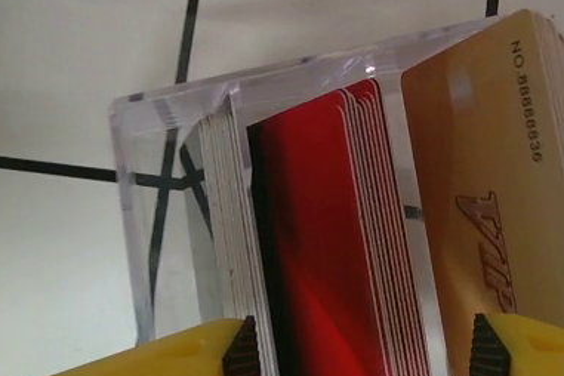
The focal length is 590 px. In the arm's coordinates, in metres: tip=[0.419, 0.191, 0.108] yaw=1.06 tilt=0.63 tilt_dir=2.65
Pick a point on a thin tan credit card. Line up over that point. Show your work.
Thin tan credit card: at (518, 240)
Going straight down, the gripper lands at: (366, 320)
Offset right in the picture ≈ 0.034 m
Offset up in the picture ≈ 0.015 m
Picture right, in the arm's axes = (cos(yaw), sin(yaw)) = (cos(1.06), sin(1.06)) = (0.489, 0.872)
Picture up, in the arm's axes = (-sin(yaw), cos(yaw)) = (-0.872, 0.489)
Move = offset right × picture right + offset up × picture up = 0.034 × (0.489, 0.872) + 0.015 × (-0.872, 0.489) = (0.004, 0.037) m
New position = tip + move = (0.419, 0.191) + (0.004, 0.037) = (0.423, 0.228) m
Length of the move = √(0.004² + 0.037²) = 0.037 m
Lined up before moving (within 0.02 m)? 0.037 ≥ 0.02, so no
